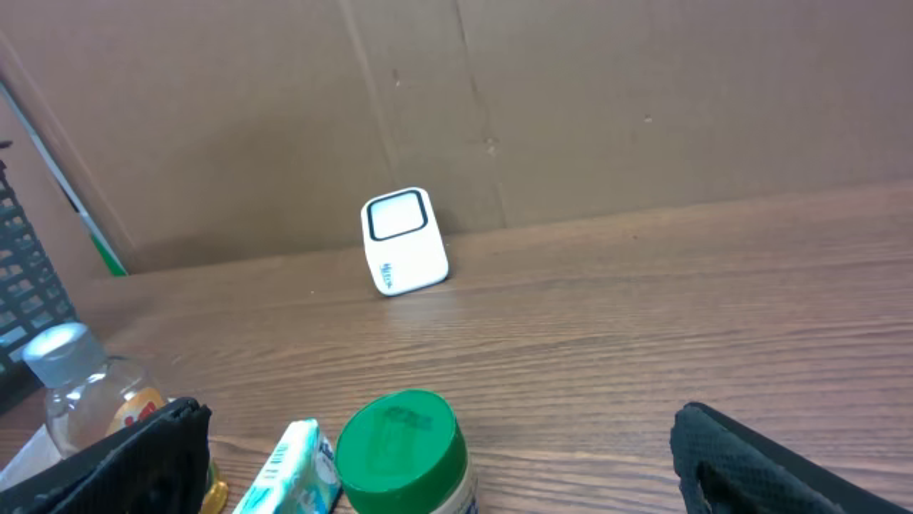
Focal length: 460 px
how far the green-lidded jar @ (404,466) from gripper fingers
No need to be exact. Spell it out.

one hundred forty-two millimetres

